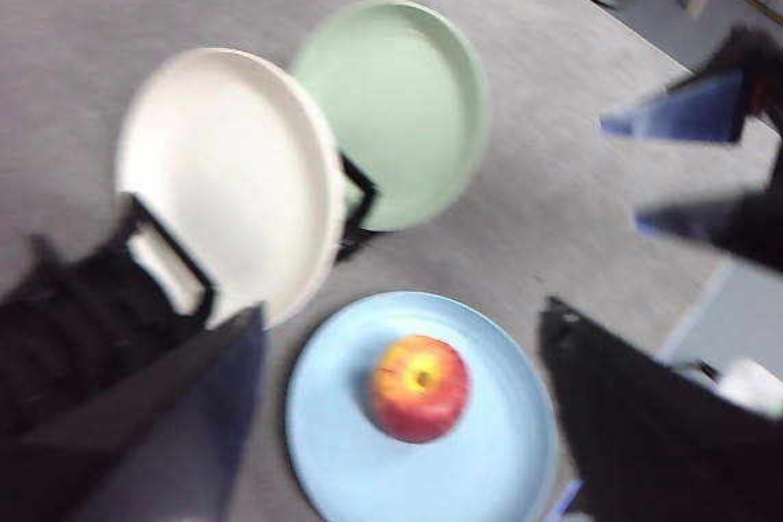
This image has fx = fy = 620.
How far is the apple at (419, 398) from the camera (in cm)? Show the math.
Physical span ≈ 7.1 cm
Opposite edges: (419, 336), (419, 441)
Span in pixels = 441 − 336 = 105 px
Depth = focal length × physical span ÷ span in pixels = 620 × 7.1 ÷ 105 = 41.9 cm
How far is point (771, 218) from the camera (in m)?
0.233
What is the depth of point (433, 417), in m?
0.424
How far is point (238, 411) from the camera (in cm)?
11.4
